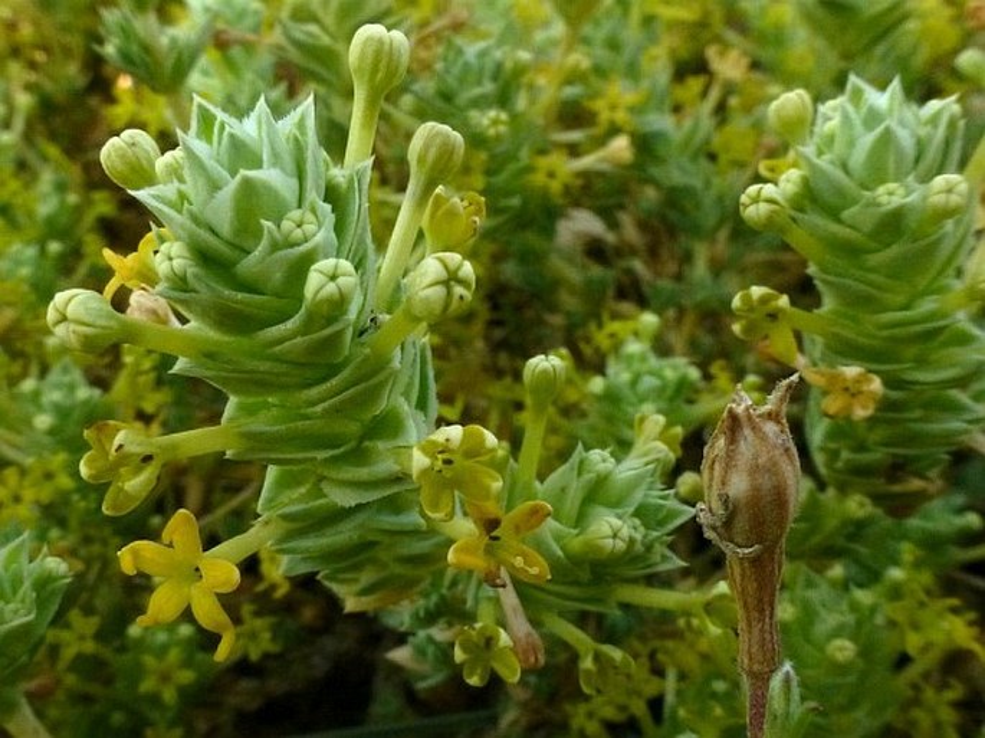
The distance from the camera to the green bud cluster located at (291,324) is 10.2 cm.
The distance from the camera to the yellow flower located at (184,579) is 10.6 cm.
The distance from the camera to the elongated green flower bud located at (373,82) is 11.2 cm.
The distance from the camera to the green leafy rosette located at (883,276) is 12.2 cm.
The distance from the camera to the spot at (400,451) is 10.8 cm.
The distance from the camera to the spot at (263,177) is 10.1 cm.
